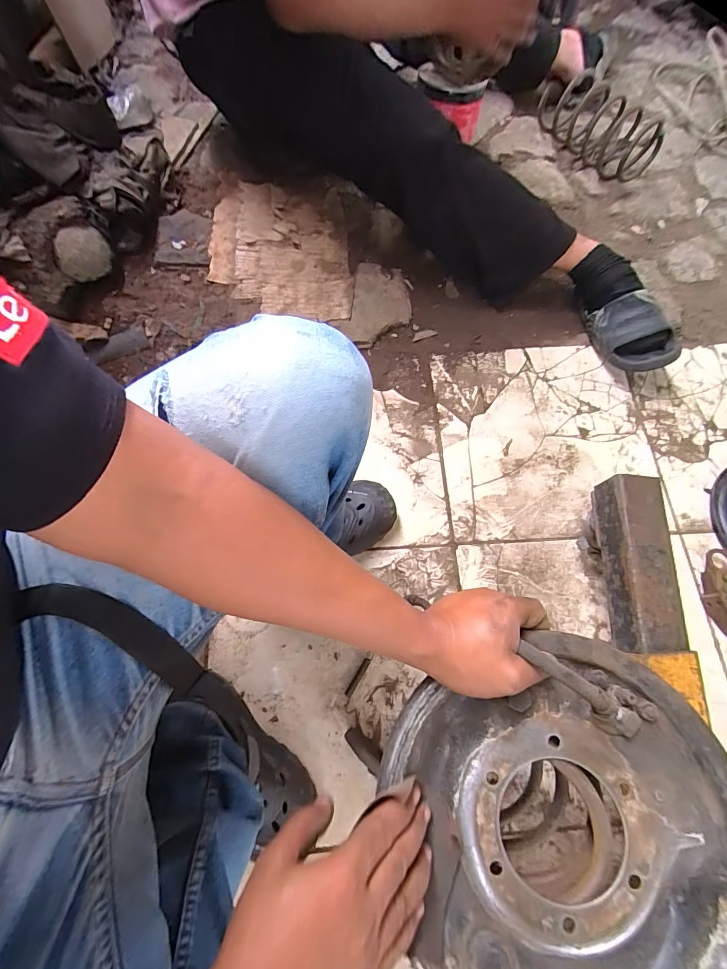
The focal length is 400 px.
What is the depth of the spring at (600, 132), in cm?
96.5
